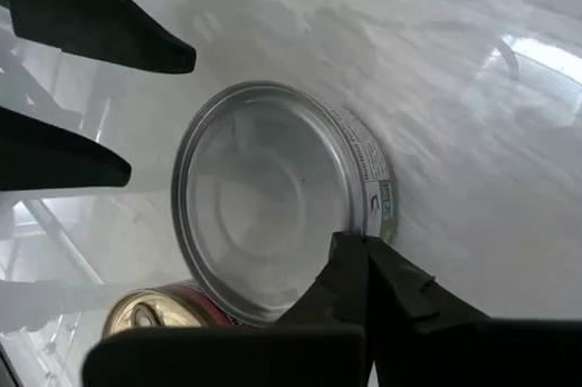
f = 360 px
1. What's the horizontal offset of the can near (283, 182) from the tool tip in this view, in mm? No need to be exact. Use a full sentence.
Measured sideways from the fingers, the position of the can near (283, 182) is 26 millimeters left.
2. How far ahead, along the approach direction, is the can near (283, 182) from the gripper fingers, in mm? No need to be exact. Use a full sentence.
The gripper's remaining advance to be level with the can near (283, 182) is 15 millimeters.
